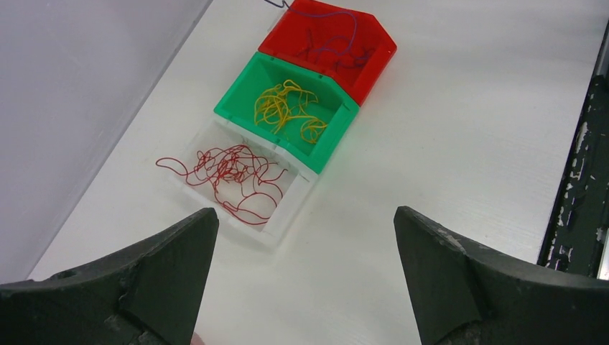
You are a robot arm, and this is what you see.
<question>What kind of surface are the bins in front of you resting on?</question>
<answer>A plain white surface.</answer>
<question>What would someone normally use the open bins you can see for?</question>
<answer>They are used for holding and sorting small items.</answer>
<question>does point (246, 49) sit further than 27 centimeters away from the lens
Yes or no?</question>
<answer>Yes</answer>
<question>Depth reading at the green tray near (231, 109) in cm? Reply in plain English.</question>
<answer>The camera is separated from the green tray near (231, 109) by 47.8 centimeters.</answer>
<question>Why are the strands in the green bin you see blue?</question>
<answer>The strands in the green bin aren't blue; they are yellow.</answer>
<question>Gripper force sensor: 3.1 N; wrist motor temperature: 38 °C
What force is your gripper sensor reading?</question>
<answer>My gripper force sensor is reading 3.1 N.</answer>
